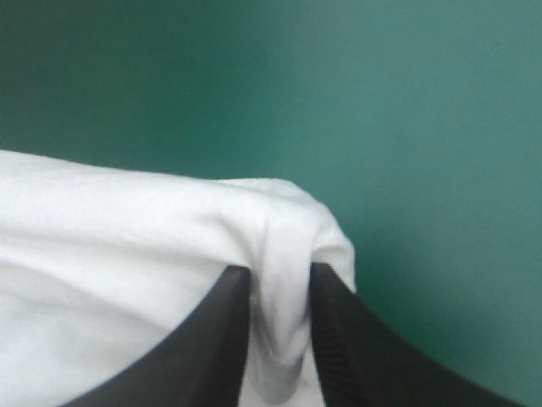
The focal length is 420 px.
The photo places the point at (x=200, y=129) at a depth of 18.7 cm.
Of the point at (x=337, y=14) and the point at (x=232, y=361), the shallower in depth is the point at (x=232, y=361).
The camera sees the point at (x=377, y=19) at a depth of 17.8 cm.
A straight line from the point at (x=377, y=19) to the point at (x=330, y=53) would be 2.4 cm long.
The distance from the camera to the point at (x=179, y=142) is 18.9 cm.
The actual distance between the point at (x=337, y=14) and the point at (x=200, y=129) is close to 7.8 cm.
